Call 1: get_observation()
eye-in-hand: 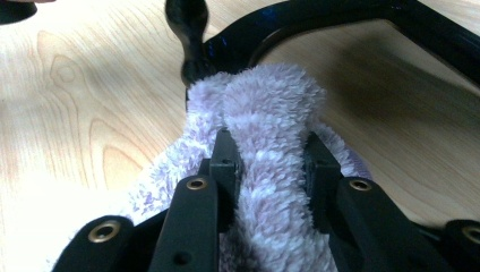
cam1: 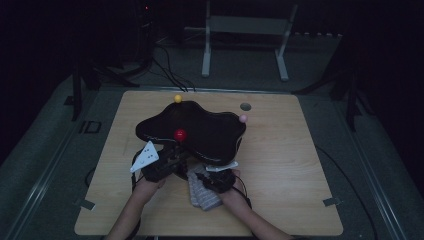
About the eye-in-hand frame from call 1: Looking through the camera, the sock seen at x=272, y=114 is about 90 millimetres away.
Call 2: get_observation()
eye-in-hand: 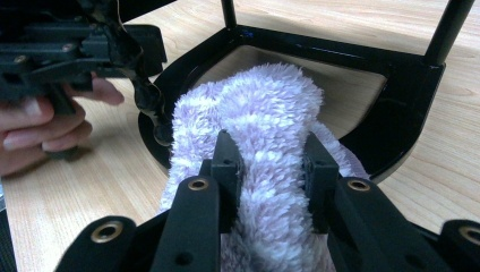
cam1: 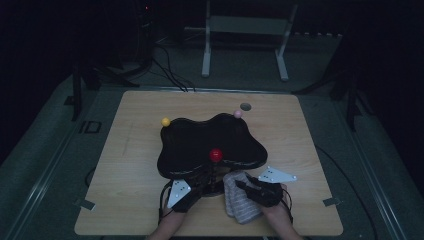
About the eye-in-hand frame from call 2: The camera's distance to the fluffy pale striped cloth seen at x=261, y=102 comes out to 95 millimetres.
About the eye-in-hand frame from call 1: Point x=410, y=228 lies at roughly 55 millimetres from the camera.
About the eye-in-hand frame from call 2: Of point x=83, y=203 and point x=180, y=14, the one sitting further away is point x=180, y=14.
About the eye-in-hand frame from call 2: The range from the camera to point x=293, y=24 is 365 millimetres.
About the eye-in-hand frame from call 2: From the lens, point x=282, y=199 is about 78 millimetres away.
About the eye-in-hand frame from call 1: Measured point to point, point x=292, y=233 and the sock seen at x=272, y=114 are 41 millimetres apart.
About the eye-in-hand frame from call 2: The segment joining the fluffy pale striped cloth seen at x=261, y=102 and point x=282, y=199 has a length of 37 millimetres.
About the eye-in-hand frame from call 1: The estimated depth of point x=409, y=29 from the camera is 221 millimetres.
